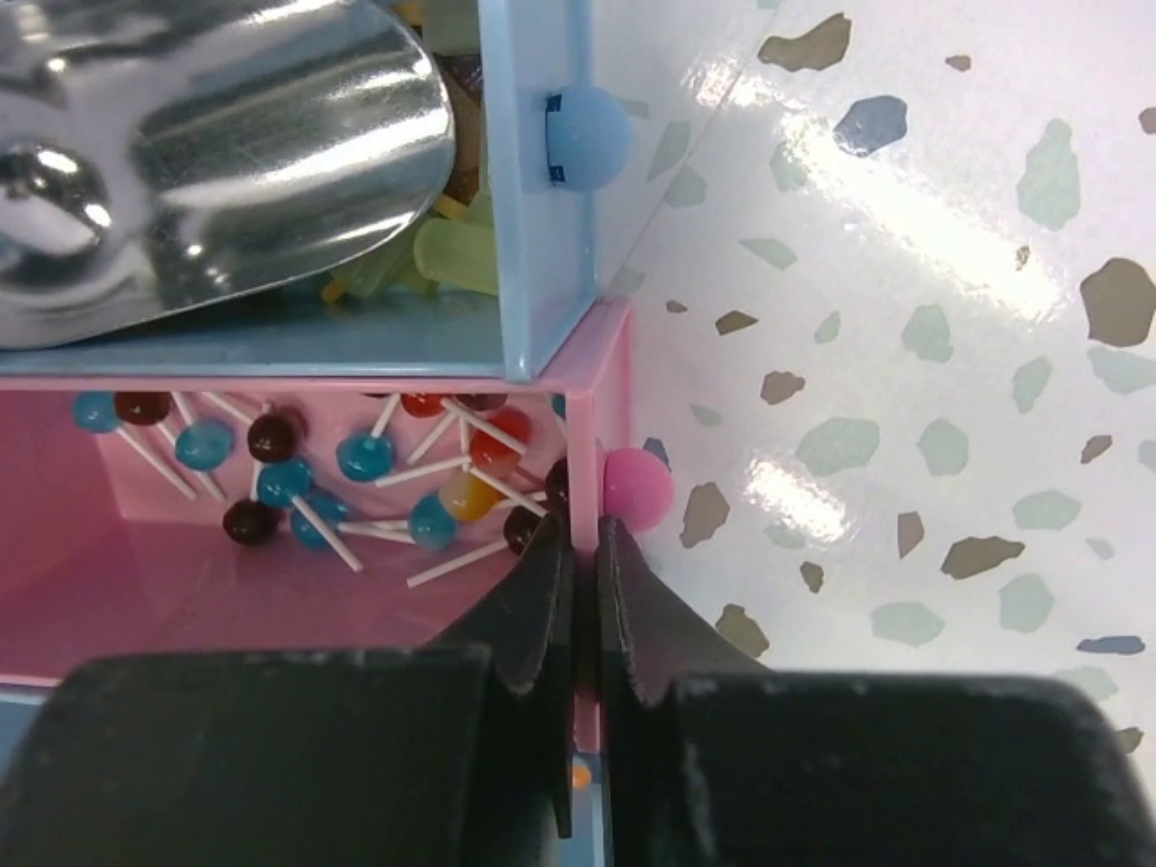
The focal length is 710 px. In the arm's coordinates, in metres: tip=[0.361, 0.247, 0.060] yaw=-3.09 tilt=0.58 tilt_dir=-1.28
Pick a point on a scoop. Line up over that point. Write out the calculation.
Scoop: pixel (206, 152)
Where the gripper would land: (615, 453)
Gap right in the picture ~ -0.071 m
Gap up in the picture ~ 0.074 m
Picture right, in the arm's axes = (cos(yaw), sin(yaw)) = (cos(-3.09), sin(-3.09)) = (-0.999, -0.052)
Picture up, in the arm's axes = (-sin(yaw), cos(yaw)) = (0.052, -0.999)
Move = gap right * picture right + gap up * picture up = -0.071 * (-0.999, -0.052) + 0.074 * (0.052, -0.999) = (0.075, -0.070) m
New position = tip + move = (0.361, 0.247) + (0.075, -0.070) = (0.436, 0.177) m
Length of the move = sqrt(0.075**2 + (-0.070)**2) = 0.103 m
Lined up before the move (within 0.02 m)? 0.103 >= 0.02, so no
